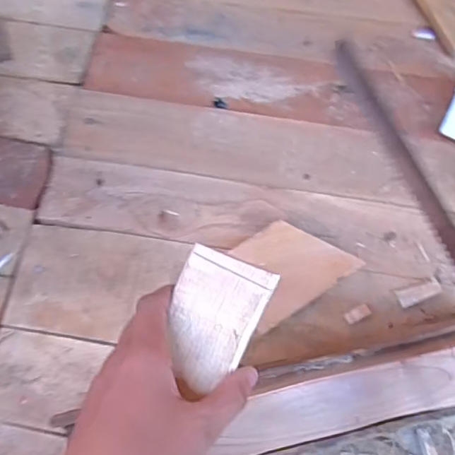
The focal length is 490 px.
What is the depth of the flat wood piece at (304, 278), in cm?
52.6
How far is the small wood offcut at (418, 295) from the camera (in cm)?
51.6
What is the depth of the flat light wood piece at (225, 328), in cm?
31.1
